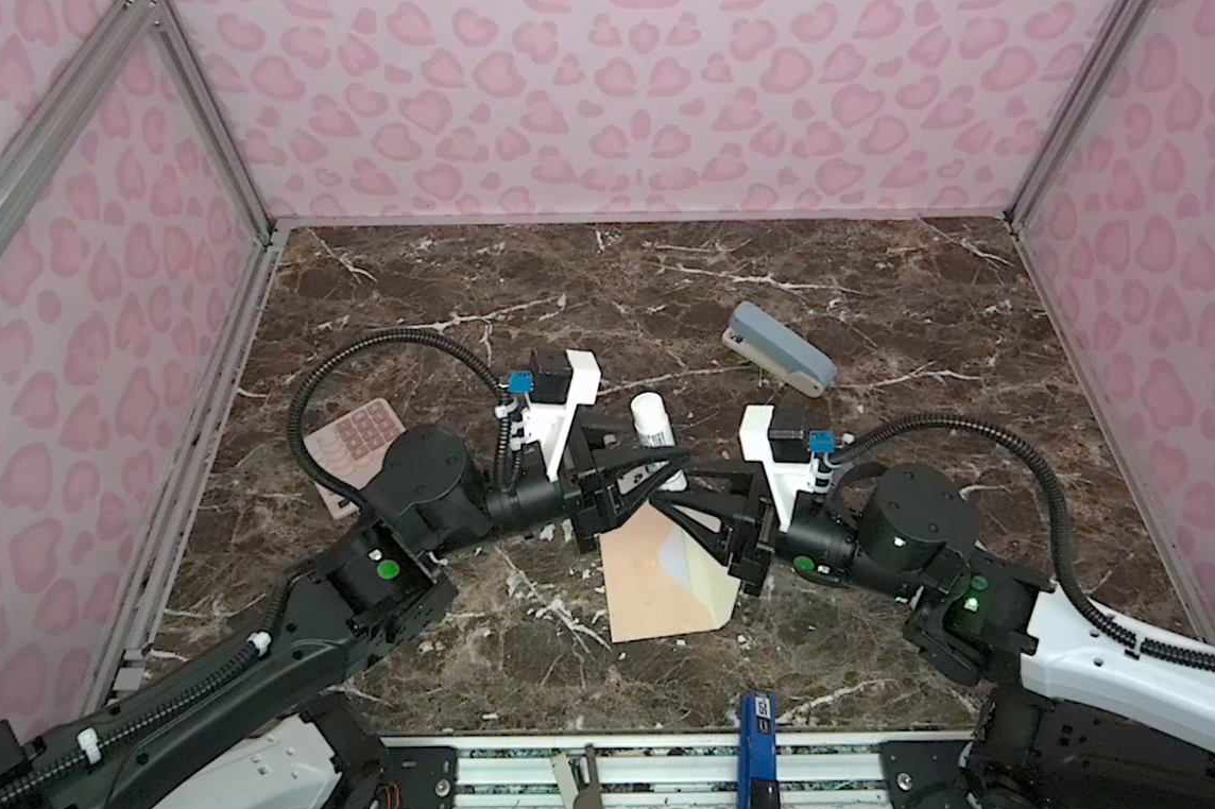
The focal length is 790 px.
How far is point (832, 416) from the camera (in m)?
1.01
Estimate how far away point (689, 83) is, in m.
1.09
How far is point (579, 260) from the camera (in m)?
1.18
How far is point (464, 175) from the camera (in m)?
1.21
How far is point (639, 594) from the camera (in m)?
0.87
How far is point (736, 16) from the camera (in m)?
1.02
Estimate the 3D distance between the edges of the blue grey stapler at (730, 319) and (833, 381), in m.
0.15
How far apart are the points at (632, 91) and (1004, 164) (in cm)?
57.8
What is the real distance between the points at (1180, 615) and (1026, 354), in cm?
34.3
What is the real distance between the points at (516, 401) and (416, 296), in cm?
61.7
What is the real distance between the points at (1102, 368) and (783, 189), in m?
0.51
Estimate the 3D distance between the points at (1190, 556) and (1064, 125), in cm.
57.2
